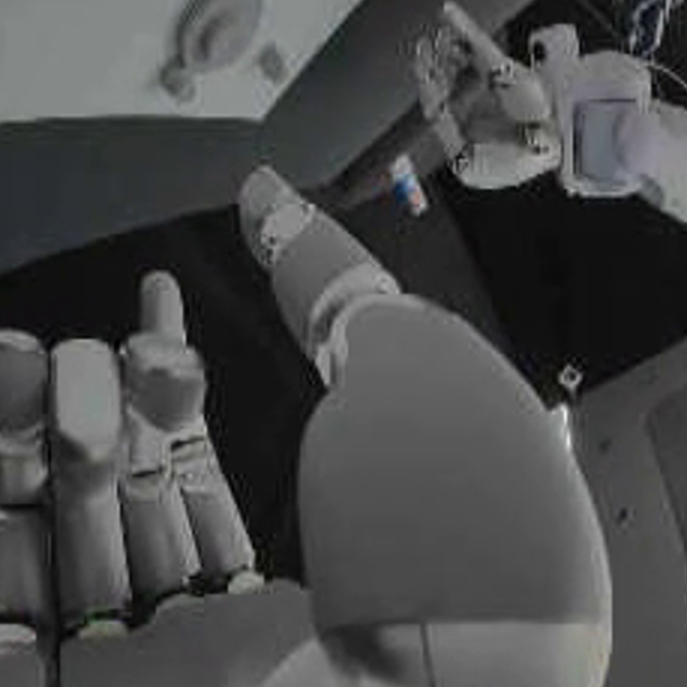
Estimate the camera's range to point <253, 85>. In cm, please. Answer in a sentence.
As far as I can tell, point <253, 85> is 32.1cm from the camera.

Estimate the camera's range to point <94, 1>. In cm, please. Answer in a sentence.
As far as I can tell, point <94, 1> is 14.1cm from the camera.

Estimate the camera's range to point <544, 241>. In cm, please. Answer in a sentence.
As far as I can tell, point <544, 241> is 299.3cm from the camera.

